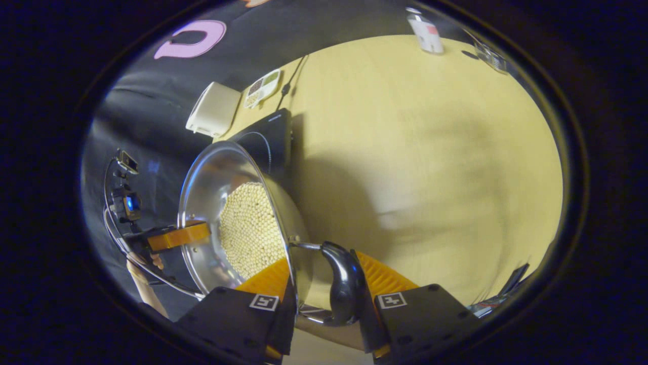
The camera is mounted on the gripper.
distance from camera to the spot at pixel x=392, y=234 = 137 mm
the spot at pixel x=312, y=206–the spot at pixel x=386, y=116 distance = 137 mm
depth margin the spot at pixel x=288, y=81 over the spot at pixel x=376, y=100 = 72 mm
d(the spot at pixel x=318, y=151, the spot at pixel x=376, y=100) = 97 mm
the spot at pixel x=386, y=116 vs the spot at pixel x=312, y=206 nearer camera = the spot at pixel x=386, y=116
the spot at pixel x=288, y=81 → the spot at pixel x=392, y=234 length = 299 mm
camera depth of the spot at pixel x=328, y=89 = 184 mm
